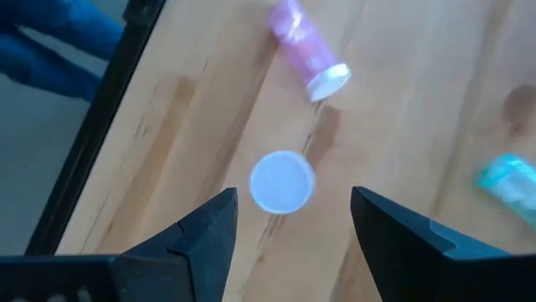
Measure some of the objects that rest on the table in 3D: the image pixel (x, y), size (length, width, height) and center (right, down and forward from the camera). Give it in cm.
1. white round cap: [326, 83], [2.6, 1.0, 2.5], [3.7, -4.1, 16.7] cm

